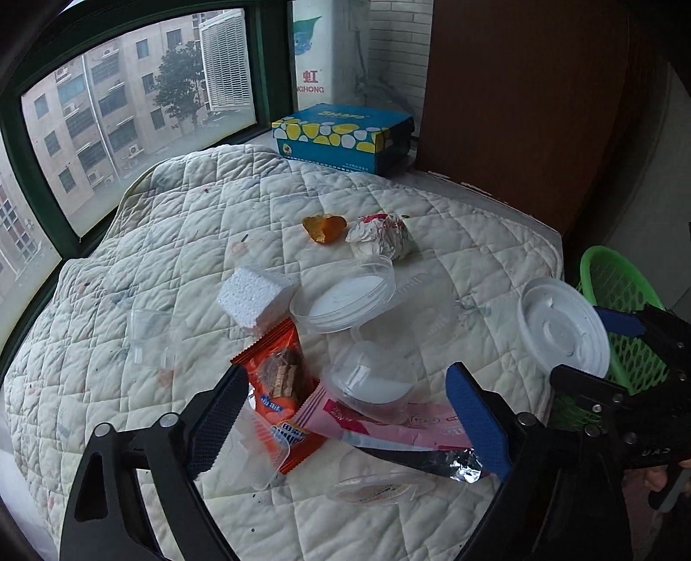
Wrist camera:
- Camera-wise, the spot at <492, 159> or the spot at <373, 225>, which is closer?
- It's the spot at <373, 225>.
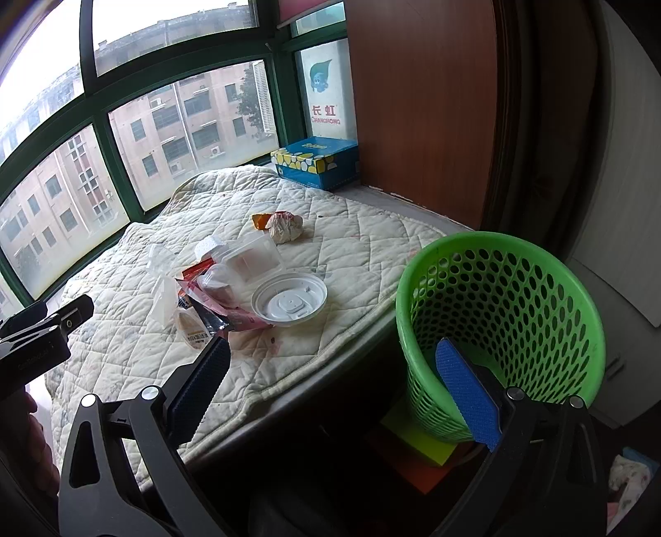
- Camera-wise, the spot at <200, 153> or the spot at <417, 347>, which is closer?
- It's the spot at <417, 347>.
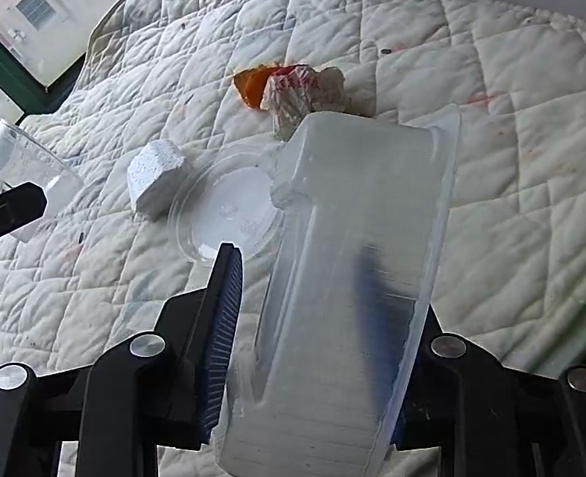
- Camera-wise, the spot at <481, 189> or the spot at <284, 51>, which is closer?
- It's the spot at <481, 189>.
